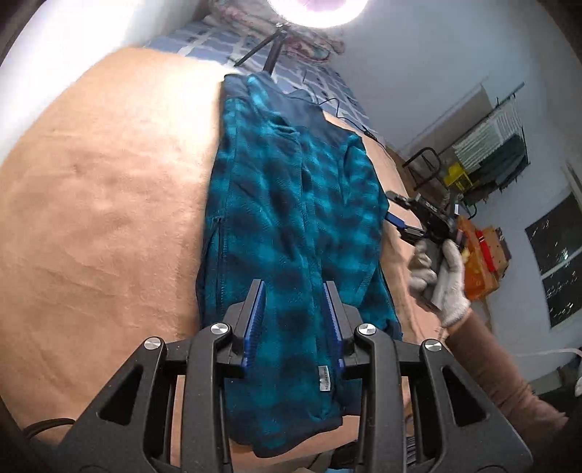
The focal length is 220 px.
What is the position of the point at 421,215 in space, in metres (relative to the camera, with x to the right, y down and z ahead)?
(0.257, -0.033, 0.386)

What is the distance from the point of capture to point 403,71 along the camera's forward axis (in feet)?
4.925

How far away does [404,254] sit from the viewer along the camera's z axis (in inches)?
19.85

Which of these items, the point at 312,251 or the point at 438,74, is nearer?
the point at 312,251

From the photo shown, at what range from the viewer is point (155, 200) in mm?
231

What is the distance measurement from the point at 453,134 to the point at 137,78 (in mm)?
3093

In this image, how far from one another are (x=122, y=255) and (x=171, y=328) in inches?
3.50

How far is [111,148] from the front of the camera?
0.710 ft

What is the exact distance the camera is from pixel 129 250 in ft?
0.623

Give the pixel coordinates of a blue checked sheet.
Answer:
(226, 42)

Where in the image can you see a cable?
(367, 132)

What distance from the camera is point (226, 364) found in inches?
2.71

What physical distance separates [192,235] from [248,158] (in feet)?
0.441

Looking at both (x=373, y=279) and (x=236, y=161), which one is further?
(x=373, y=279)

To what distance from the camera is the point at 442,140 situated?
2.182 meters

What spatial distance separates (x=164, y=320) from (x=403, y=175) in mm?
2481

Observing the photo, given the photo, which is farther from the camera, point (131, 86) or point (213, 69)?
point (213, 69)

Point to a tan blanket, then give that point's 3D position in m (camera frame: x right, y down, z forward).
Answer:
[102, 204], at (-0.210, -0.031, 0.187)

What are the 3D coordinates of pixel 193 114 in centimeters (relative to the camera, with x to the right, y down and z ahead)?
(-16.8, -20.7, 33.0)

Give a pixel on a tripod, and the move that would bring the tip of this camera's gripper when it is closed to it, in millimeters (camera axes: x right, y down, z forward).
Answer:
(275,53), offset (-39, -541, 362)

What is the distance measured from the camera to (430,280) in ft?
1.167
